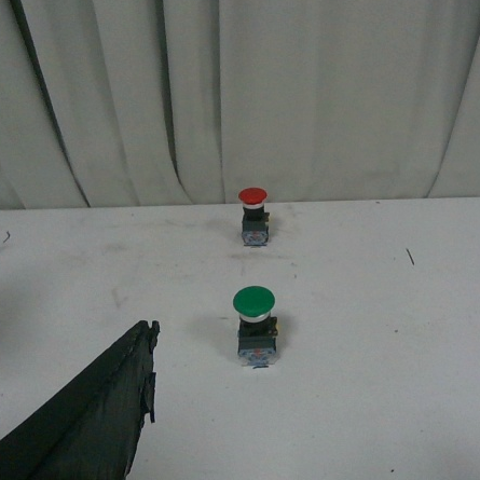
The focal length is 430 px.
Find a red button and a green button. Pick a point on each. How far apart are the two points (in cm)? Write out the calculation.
Red button: at (254, 194), depth ≈ 58.0 cm
Green button: at (254, 301), depth ≈ 38.9 cm
Gap across the image ≈ 11.1 cm
Depth gap = 58.0 - 38.9 = 19.1 cm
Total distance = √(gap across the image² + depth gap²) = √(11.1² + 19.1²) = 22.1 cm
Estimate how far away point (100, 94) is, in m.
0.60
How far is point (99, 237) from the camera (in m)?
0.64
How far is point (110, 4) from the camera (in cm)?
51.8
